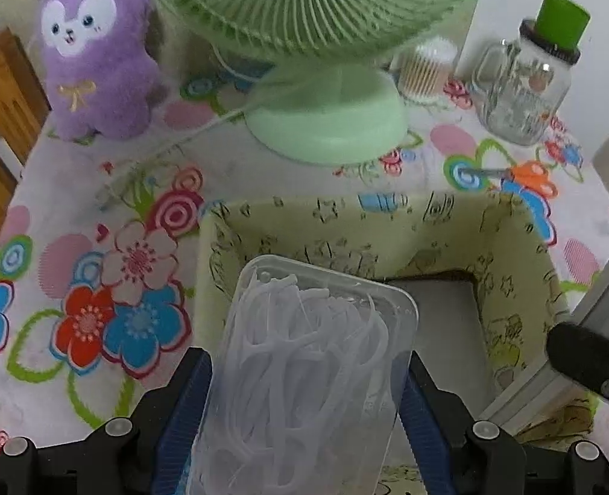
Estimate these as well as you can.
Pixel [138, 193] sits 318 mm from the camera.
The photo places pixel [312, 467] at a depth of 100 mm.
Taking depth into account, pixel [343, 334] and pixel [312, 467] are 44 mm apart.
Of pixel [599, 379] and pixel [71, 50], the camera is farther from pixel [71, 50].
Comparing pixel [343, 334] with pixel [63, 122], the nearer to the camera is pixel [343, 334].
